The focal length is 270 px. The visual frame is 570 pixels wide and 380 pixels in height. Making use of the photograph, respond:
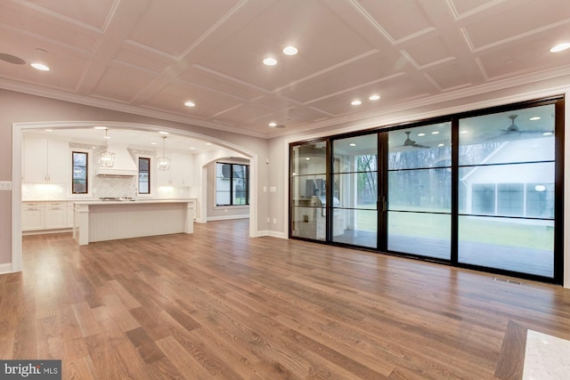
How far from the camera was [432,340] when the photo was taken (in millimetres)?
2234

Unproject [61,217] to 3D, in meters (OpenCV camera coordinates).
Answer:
(-6.57, 0.81, 7.83)

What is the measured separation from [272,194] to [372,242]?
311cm

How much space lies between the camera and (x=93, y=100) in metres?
4.61

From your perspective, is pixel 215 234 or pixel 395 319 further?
pixel 215 234

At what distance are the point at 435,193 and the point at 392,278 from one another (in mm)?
1954

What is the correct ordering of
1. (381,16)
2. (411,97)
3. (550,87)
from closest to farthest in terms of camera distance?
1. (381,16)
2. (550,87)
3. (411,97)

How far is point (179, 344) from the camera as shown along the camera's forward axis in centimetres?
214

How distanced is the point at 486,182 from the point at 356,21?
11.1ft

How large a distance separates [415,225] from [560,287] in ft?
6.63

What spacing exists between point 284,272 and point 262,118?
11.2 ft

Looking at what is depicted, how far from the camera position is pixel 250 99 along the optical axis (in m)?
4.65

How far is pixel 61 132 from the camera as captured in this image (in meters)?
7.62

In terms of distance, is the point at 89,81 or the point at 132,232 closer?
the point at 89,81

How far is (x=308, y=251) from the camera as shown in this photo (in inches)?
220

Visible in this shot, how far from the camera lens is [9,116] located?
3.97 metres

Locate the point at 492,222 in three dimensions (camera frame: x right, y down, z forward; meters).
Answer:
(3.25, 0.51, 4.17)

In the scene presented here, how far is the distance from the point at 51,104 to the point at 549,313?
7.19m

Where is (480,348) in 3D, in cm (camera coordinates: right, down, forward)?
(156, 126, 212)

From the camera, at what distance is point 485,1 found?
2264 millimetres

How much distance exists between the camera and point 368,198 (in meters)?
5.67

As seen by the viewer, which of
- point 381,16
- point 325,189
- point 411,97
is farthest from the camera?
point 325,189

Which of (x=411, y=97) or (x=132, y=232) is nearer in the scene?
(x=411, y=97)
